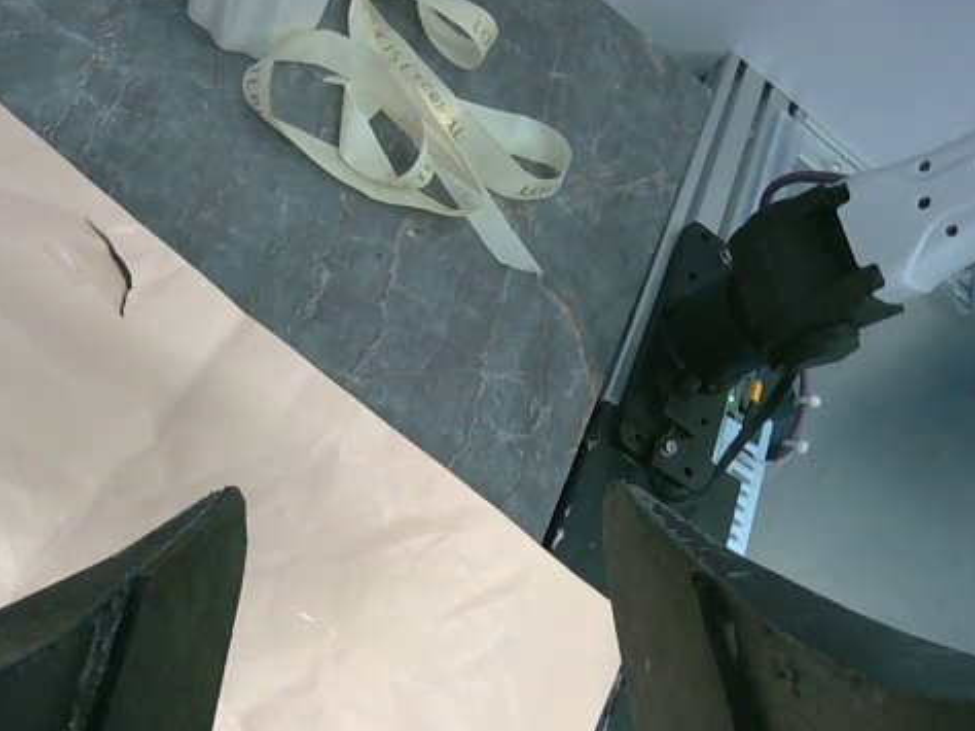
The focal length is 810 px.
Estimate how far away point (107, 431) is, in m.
0.367
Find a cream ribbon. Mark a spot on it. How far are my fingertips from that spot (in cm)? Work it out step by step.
Where the fingertips would meet: at (424, 506), depth ≈ 14.9 cm
Cream ribbon: at (470, 143), depth ≈ 51.5 cm
Forward = object depth - fingertip depth = 51.5 - 14.9 = 36.6 cm
Right of the fingertips ≈ 2.5 cm
Down from the fingertips ≈ -18.6 cm
Total distance = sqrt(forward^2 + right^2 + down^2) = sqrt(36.6^2 + 2.5^2 + (-18.6)^2) = 41.1 cm
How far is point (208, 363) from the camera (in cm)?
38.9
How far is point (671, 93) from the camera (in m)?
0.635
